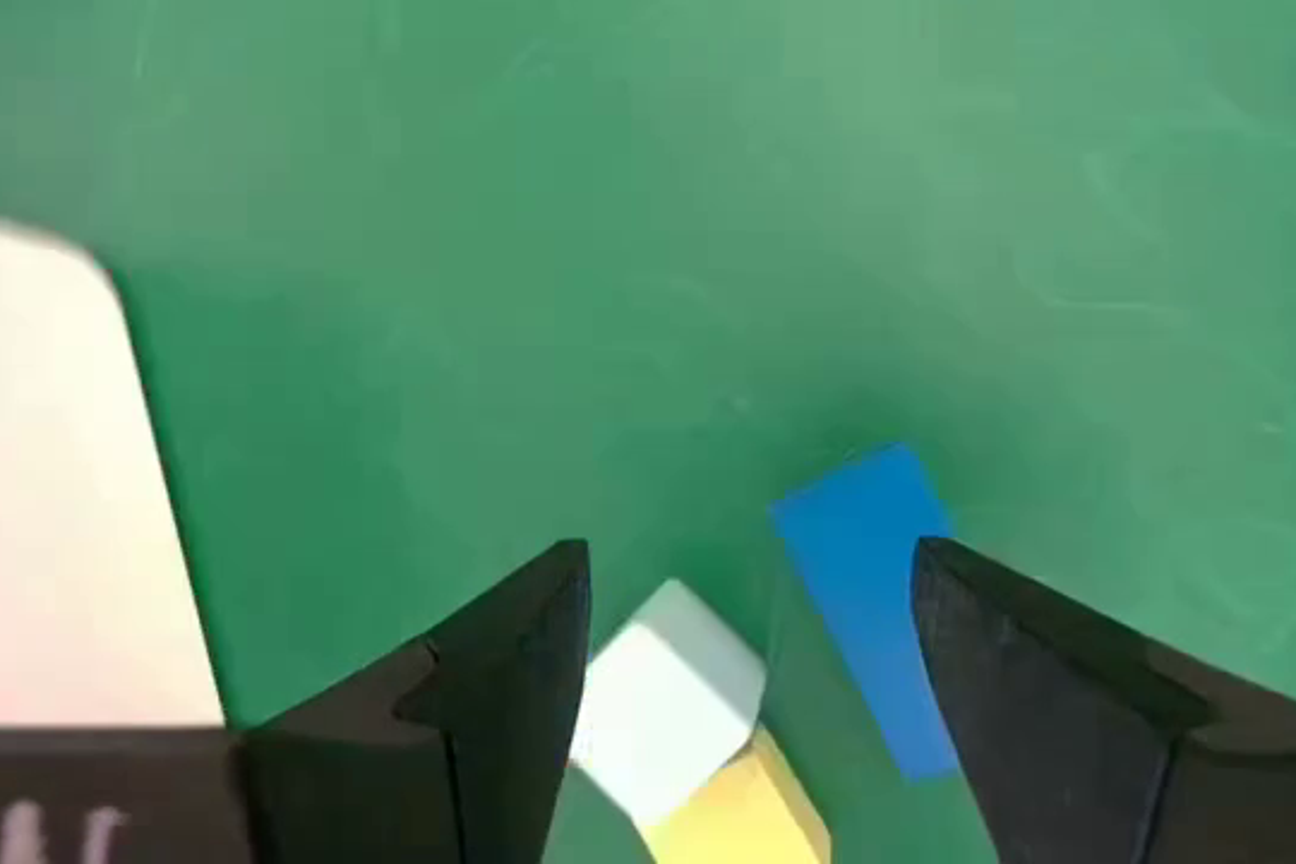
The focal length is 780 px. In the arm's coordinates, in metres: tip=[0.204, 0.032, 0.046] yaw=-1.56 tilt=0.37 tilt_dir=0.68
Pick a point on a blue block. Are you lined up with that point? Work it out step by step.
Blue block: at (853, 524)
Where the gripper would land: (779, 518)
Gap right in the image ≈ 0.014 m
Gap up in the image ≈ 0.000 m
Image right, in the arm's axes = (cos(yaw), sin(yaw)) = (cos(-1.56), sin(-1.56)) = (0.011, -1.000)
Image up, in the arm's axes = (-sin(yaw), cos(yaw)) = (1.000, 0.011)
Move = gap right × image right + gap up × image up = 0.014 × (0.011, -1.000) + 0.000 × (1.000, 0.011) = (0.000, -0.014) m
Target = tip + move = (0.204, 0.032) + (0.000, -0.014) = (0.204, 0.018) m
Length of the move = √(0.000² + (-0.014)²) = 0.014 m
Lined up (within 0.02 m)? 0.014 < 0.02, so yes
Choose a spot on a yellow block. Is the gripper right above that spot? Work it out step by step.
Yellow block: at (747, 824)
Where the gripper would land: (779, 518)
Gap right in the image ≈ -0.005 m
Gap up in the image ≈ -0.058 m
Image right, in the arm's axes = (cos(yaw), sin(yaw)) = (cos(-1.56), sin(-1.56)) = (0.011, -1.000)
Image up, in the arm's axes = (-sin(yaw), cos(yaw)) = (1.000, 0.011)
Move = gap right × image right + gap up × image up = -0.005 × (0.011, -1.000) + (-0.058) × (1.000, 0.011) = (-0.058, 0.004) m
Target = tip + move = (0.204, 0.032) + (-0.058, 0.004) = (0.146, 0.036) m
Length of the move = √((-0.058)² + 0.004²) = 0.058 m
Lined up (within 0.02 m)? 0.058 ≥ 0.02, so no
